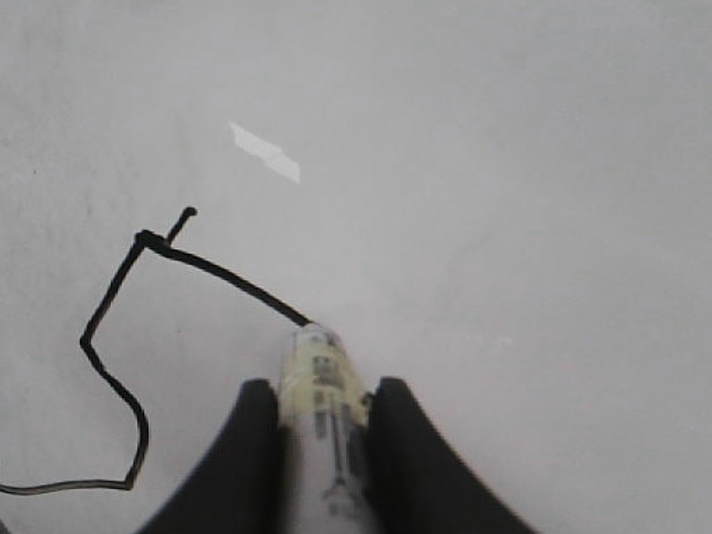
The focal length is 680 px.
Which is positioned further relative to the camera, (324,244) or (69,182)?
(69,182)

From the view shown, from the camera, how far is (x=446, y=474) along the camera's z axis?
3.39 inches

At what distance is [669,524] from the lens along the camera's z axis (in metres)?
0.163

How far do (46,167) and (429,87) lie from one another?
0.143 metres

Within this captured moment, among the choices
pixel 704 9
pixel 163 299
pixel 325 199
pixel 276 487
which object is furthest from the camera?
pixel 163 299

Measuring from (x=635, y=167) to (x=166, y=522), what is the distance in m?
0.135

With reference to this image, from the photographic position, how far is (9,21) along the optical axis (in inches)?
9.87

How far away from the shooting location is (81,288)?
0.235 metres

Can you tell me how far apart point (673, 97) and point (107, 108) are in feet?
0.570

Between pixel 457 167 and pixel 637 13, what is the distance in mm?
55

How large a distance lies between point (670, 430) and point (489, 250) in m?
0.058

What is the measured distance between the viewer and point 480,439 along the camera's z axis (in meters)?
0.180

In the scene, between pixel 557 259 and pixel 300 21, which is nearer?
pixel 557 259

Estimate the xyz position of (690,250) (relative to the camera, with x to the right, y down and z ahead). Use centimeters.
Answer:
(7.6, -0.4, 16.1)

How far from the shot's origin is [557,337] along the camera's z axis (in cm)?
17.2

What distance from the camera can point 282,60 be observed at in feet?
0.671

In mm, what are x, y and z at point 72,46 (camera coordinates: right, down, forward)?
(-100, -78, 238)

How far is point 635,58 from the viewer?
0.165m

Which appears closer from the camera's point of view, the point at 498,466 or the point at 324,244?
the point at 498,466

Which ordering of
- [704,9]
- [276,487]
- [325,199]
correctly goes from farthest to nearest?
[325,199] > [704,9] > [276,487]

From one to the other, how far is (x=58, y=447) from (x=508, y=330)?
0.162m

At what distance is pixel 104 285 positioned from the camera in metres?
0.231

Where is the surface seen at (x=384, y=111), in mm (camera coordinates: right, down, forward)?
(8, -43, 191)
